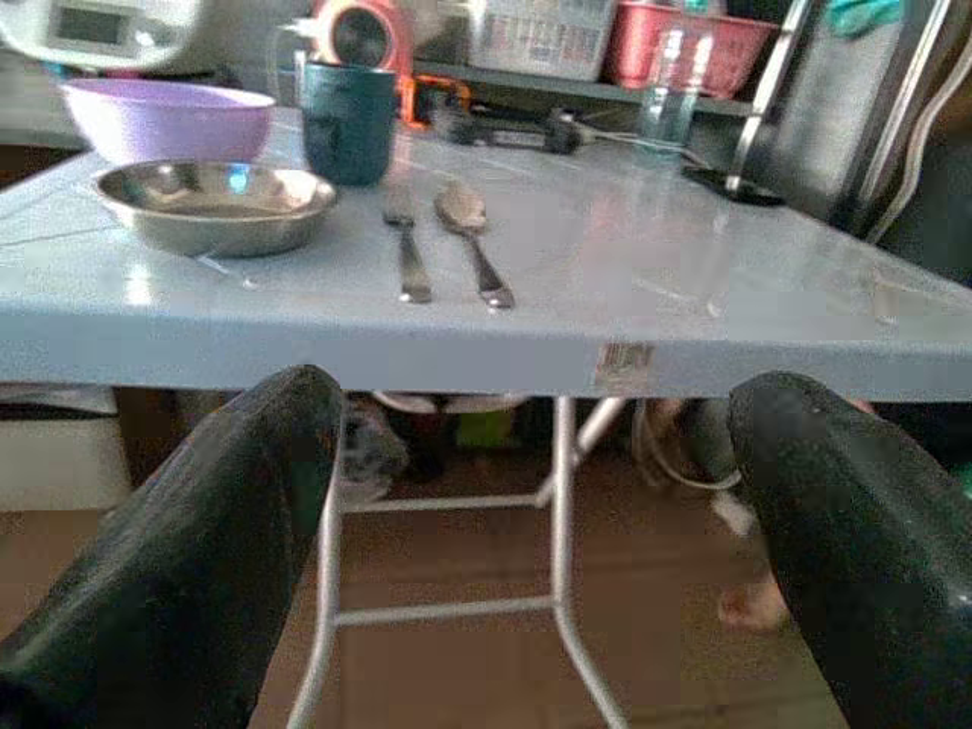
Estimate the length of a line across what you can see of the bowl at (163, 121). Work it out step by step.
True size ≈ 13.4 cm
Endpoints: (76, 121), (269, 121)
Apparent size = 269 - 76 = 193 px
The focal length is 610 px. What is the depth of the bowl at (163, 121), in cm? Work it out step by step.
Distance = focal length · true size / apparent size = 610 · 13.4 / 193 = 42.4 cm
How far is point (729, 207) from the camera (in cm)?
68.4
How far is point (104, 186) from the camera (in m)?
0.349
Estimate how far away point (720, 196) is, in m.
0.738
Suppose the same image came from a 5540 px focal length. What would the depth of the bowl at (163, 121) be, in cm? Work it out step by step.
Distance = focal length · true size / apparent size = 5540 · 13.4 / 193 = 384.6 cm
